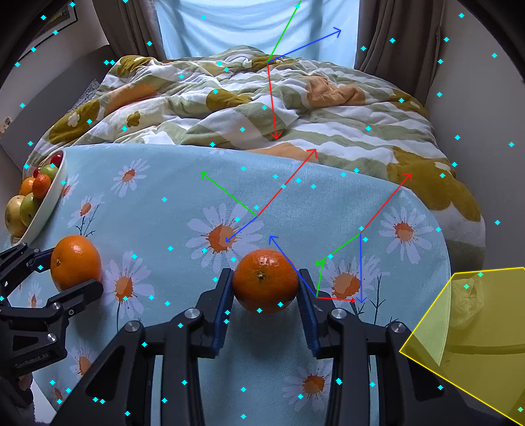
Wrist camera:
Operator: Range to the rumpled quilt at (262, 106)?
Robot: about 0.452 m
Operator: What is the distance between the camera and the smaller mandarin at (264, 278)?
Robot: about 0.096 m
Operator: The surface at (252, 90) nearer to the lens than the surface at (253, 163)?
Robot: no
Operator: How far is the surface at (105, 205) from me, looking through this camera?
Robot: about 0.180 m
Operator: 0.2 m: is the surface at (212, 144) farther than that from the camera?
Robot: yes
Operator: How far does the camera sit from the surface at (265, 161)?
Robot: about 0.193 m
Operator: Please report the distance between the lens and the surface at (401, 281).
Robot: about 0.123 m
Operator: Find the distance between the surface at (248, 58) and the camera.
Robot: about 0.777 m
